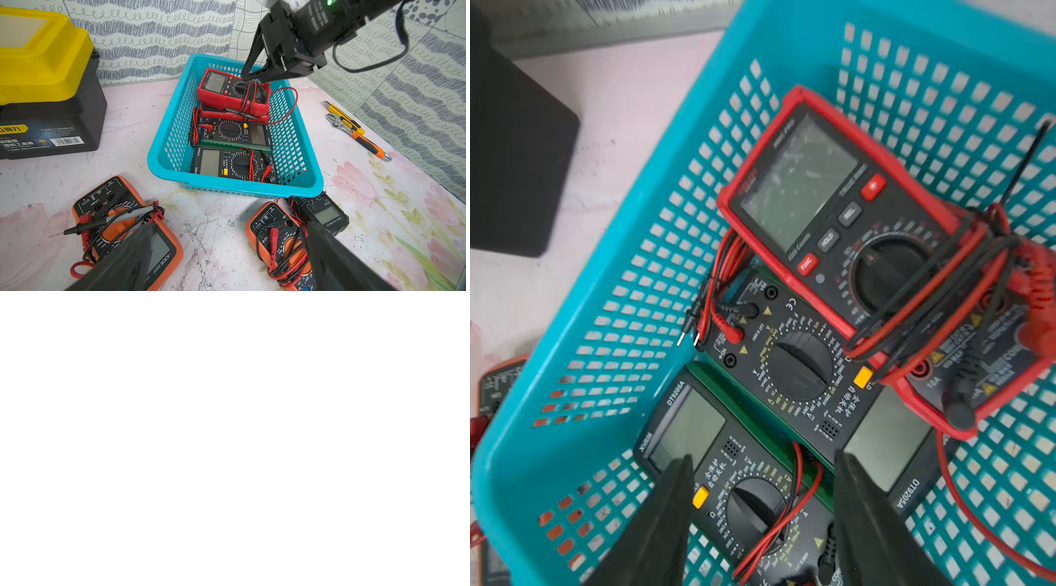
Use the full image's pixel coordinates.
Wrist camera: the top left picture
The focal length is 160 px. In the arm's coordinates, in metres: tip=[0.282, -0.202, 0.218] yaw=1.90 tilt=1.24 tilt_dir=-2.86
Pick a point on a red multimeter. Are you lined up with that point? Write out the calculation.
Red multimeter: at (227, 90)
Going straight down, the gripper lands at: (209, 278)
Error right in the image: about 0.008 m
Error up in the image: about 0.314 m
Image right, in the arm's axes = (cos(yaw), sin(yaw)) = (cos(1.90), sin(1.90)) = (-0.323, 0.946)
Image up, in the arm's axes = (-sin(yaw), cos(yaw)) = (-0.946, -0.323)
Move = error right * image right + error up * image up = 0.008 * (-0.323, 0.946) + 0.314 * (-0.946, -0.323) = (-0.300, -0.094) m
Target = tip + move = (0.282, -0.202) + (-0.300, -0.094) = (-0.018, -0.296) m
Distance to move = sqrt((-0.300)^2 + (-0.094)^2) = 0.314 m
Lined up (within 0.02 m)? 0.314 >= 0.02, so no
